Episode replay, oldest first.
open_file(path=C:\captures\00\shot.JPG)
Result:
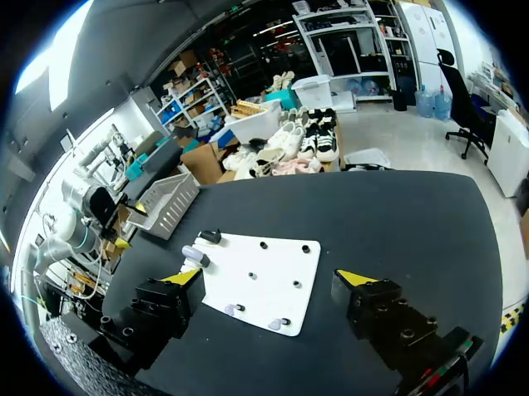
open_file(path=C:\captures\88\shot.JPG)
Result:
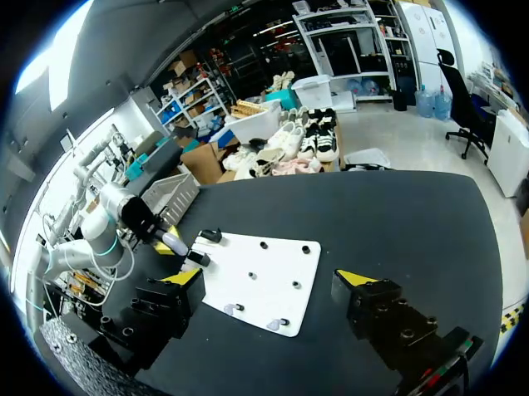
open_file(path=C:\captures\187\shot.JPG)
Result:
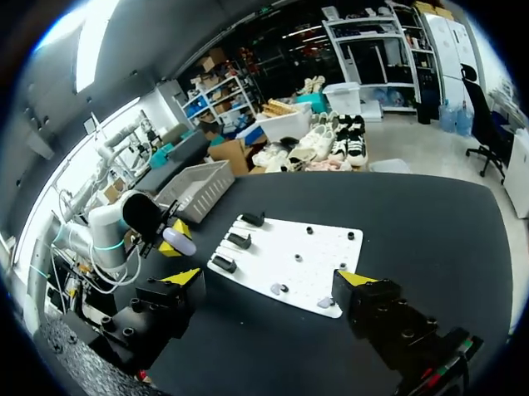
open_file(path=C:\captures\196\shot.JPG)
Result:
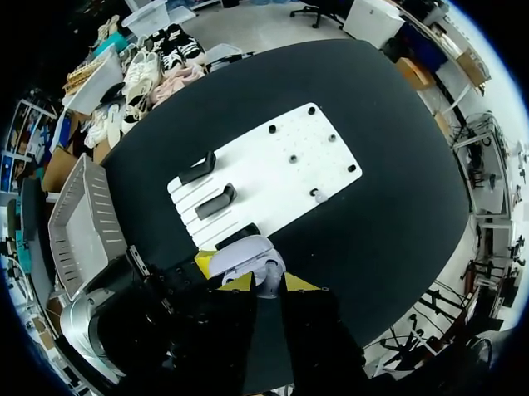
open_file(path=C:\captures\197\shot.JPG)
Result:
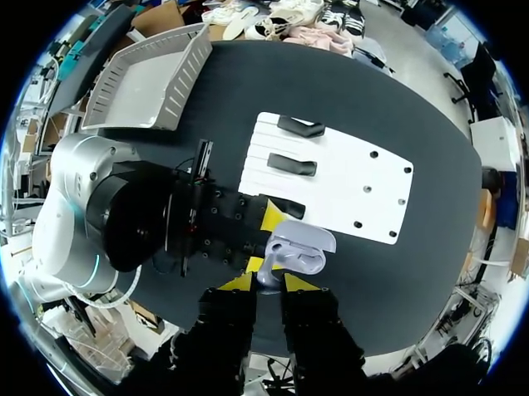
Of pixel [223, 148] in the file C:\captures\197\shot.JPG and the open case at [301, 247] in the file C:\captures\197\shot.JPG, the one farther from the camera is pixel [223, 148] in the file C:\captures\197\shot.JPG.
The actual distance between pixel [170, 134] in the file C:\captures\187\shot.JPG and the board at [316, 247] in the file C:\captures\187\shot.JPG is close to three thousand nine hundred seventy-three millimetres.
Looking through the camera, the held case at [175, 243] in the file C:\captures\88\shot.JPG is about two hundred eighty-nine millimetres away.
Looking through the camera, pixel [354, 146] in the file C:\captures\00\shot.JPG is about one thousand six hundred fifty-eight millimetres away.
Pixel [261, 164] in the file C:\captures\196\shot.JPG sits two hundred sixty-nine millimetres from the camera.
